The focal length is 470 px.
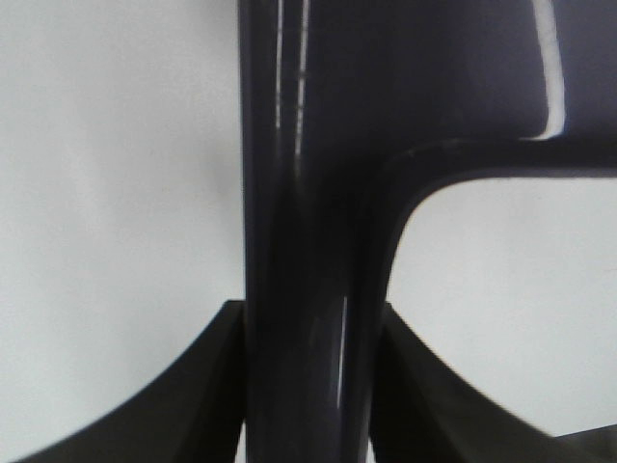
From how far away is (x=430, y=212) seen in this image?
0.702 ft

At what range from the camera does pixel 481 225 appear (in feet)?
0.717

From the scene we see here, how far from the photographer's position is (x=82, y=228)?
0.646 feet

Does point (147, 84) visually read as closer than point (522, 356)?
Yes

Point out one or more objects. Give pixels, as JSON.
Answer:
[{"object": "handle", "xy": [308, 193]}]

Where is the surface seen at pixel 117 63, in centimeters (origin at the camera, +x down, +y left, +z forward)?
(-5.4, 6.9, 17.5)

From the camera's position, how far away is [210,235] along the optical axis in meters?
0.203

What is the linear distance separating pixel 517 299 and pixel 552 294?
0.018m

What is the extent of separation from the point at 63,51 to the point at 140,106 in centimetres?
3.1

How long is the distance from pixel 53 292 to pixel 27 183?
4.8cm

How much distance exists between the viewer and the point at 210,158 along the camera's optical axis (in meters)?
0.193

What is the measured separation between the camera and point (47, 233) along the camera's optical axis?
0.643ft

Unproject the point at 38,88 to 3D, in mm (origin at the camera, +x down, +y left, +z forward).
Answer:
(-45, 99, 177)

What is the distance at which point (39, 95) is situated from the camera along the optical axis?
0.178 m

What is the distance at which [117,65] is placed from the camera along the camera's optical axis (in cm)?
17.5

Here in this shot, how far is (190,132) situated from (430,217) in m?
0.111
